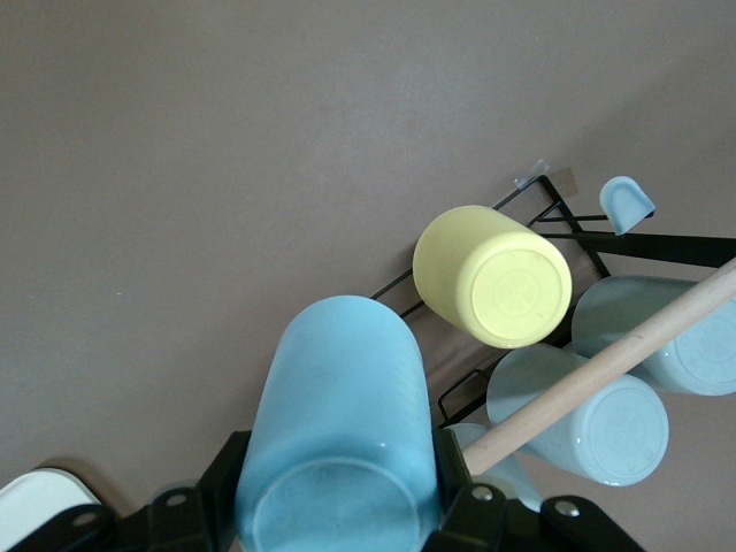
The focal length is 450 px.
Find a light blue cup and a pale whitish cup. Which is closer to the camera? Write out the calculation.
Light blue cup: pixel (338, 476), depth ≈ 11.1 cm
Pale whitish cup: pixel (696, 365), depth ≈ 22.7 cm
Comparison: 11.1 < 22.7
Closer to the camera: light blue cup
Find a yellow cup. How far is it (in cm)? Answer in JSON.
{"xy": [489, 275], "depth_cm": 20.9}
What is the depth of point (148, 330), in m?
0.363
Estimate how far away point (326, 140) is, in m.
0.353
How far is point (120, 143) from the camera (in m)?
0.343
